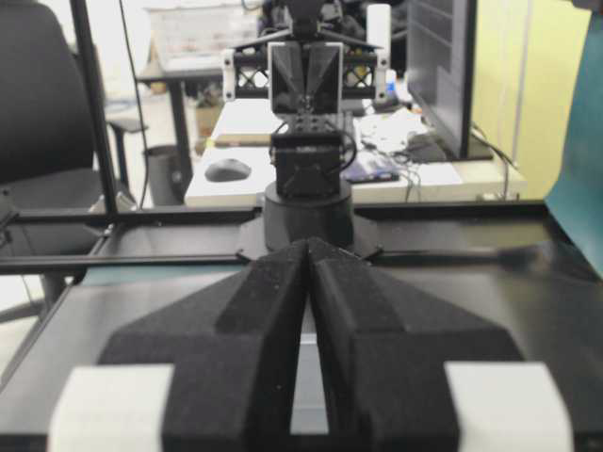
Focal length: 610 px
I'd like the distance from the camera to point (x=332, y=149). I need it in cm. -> 67.9 centimetres.
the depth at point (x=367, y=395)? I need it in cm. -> 7.8 centimetres.
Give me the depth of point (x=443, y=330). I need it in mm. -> 86 millimetres.
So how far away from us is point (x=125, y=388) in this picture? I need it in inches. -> 3.2 inches.
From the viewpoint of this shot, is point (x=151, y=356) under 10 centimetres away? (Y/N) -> Y.
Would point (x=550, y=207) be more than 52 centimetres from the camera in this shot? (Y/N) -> Y.
